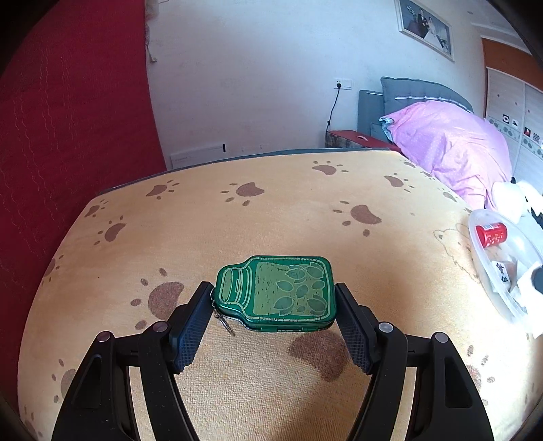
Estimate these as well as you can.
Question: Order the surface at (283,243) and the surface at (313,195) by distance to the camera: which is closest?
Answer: surface at (283,243)

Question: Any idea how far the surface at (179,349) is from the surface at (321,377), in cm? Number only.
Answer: 10.2

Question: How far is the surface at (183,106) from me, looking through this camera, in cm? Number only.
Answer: 111.6

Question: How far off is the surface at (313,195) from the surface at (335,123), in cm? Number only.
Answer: 146.5

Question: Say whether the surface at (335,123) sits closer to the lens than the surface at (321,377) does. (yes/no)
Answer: no

